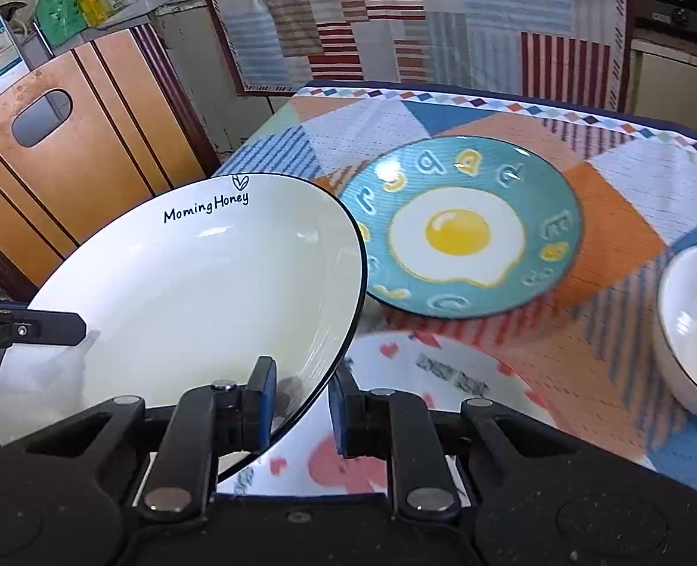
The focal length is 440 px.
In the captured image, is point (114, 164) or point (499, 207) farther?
point (114, 164)

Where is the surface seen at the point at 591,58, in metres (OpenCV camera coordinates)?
(0.659, -0.576, 0.931)

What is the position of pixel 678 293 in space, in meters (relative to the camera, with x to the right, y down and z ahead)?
(0.215, 0.008, 0.228)

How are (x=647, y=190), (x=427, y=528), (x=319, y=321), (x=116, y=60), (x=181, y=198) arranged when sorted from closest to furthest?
1. (x=427, y=528)
2. (x=319, y=321)
3. (x=181, y=198)
4. (x=647, y=190)
5. (x=116, y=60)

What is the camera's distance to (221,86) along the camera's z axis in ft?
5.427

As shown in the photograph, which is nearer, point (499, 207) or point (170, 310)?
point (170, 310)

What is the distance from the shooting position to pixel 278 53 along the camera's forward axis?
4.604 ft

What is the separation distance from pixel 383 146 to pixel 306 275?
315 millimetres

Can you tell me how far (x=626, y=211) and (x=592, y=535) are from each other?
1.221ft

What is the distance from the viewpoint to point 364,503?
59 millimetres

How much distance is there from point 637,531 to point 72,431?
98mm

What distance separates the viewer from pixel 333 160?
0.466 m

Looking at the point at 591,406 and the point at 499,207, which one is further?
the point at 499,207

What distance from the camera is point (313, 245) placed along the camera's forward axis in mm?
193

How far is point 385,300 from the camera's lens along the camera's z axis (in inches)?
11.73

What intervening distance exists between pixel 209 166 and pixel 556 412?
0.607 meters

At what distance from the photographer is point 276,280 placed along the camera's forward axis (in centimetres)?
19.5

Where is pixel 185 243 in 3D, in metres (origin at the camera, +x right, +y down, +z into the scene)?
(-0.088, -0.022, 0.230)

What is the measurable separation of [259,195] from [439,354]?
0.466 ft

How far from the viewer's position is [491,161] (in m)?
0.381

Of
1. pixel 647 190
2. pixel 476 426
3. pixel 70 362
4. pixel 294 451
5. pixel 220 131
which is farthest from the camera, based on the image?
pixel 220 131

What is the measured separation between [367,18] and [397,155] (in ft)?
3.335

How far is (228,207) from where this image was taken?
230mm
